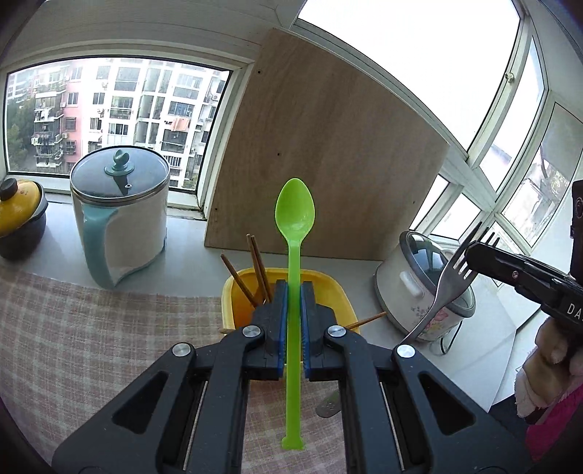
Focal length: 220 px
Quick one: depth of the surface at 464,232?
1231 millimetres

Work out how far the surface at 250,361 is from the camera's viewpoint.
67 millimetres

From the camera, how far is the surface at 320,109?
344 millimetres

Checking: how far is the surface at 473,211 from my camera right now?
1095 millimetres

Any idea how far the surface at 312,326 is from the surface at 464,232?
1652 millimetres

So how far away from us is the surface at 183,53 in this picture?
253 millimetres

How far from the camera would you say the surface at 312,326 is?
83 millimetres

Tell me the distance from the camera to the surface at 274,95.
306 millimetres

